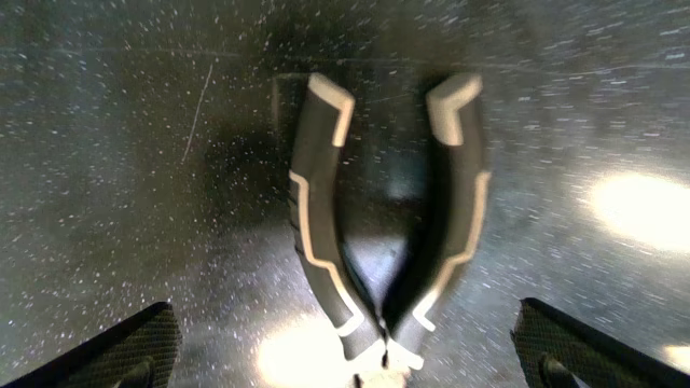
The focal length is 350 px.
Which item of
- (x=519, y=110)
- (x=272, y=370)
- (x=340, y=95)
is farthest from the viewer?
(x=272, y=370)

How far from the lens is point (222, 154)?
0.106 meters

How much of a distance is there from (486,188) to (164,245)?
0.355ft

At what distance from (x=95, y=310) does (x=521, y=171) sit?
0.505ft

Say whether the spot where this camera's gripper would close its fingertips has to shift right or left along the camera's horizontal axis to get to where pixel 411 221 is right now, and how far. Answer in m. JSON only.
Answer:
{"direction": "right", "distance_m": 0.024}

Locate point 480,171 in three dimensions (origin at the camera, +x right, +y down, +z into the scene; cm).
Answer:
(3.9, -0.6, 9.7)

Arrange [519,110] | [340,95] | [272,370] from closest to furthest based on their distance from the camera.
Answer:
1. [340,95]
2. [519,110]
3. [272,370]

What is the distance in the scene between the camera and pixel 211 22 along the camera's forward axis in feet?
0.306

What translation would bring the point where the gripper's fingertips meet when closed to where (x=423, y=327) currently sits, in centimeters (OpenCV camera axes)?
(2.6, 0.6, 1.3)

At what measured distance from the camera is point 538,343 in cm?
8.2

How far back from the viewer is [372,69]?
100mm

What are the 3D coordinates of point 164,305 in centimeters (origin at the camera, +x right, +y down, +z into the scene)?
(-4.8, 3.0, 9.6)

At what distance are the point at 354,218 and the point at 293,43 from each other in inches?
2.21

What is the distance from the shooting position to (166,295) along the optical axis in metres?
0.122

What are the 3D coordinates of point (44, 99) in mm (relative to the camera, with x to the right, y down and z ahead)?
(-82, -27, 97)

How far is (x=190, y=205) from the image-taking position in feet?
0.364

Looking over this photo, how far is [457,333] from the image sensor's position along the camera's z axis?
136mm

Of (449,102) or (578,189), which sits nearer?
(449,102)

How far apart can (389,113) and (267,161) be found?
4.0 cm

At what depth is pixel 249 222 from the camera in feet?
0.375

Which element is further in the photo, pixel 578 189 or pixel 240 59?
pixel 578 189

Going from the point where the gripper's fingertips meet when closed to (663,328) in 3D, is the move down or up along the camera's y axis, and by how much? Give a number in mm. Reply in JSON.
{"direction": "down", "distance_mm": 19}

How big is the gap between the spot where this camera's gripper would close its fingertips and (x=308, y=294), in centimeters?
3.1

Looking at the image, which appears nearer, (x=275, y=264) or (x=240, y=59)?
(x=240, y=59)

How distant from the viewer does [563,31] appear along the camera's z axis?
0.100 metres

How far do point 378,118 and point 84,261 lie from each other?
0.107m

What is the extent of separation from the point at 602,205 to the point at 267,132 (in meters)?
0.116
